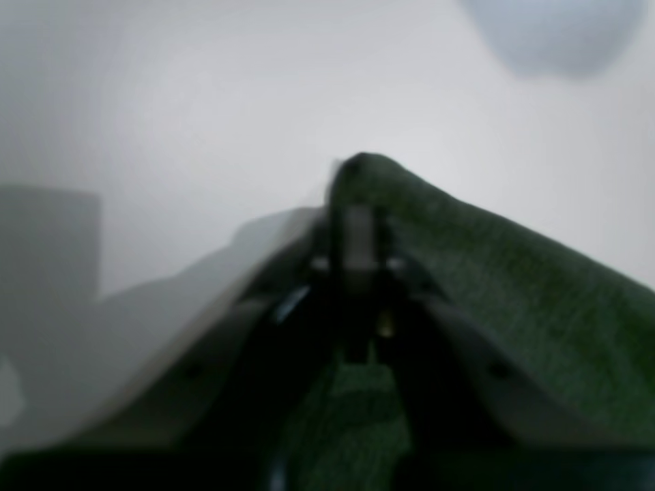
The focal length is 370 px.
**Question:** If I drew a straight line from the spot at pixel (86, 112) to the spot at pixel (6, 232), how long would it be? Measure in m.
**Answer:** About 0.039 metres

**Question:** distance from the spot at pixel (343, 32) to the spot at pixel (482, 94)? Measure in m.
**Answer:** About 0.051 metres

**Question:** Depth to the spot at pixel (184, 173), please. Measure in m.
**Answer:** About 0.110 metres

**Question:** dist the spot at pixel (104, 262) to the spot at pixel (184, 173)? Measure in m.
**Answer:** About 0.033 metres

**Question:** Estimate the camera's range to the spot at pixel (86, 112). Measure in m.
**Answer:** About 0.105 metres

